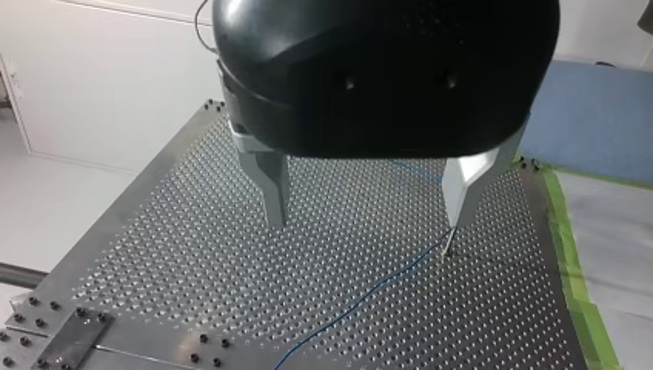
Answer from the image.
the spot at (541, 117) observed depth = 1273 mm.
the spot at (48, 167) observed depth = 1983 mm.
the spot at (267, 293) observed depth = 703 mm.
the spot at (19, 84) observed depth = 1813 mm.
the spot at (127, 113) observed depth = 1800 mm.
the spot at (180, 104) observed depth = 1733 mm.
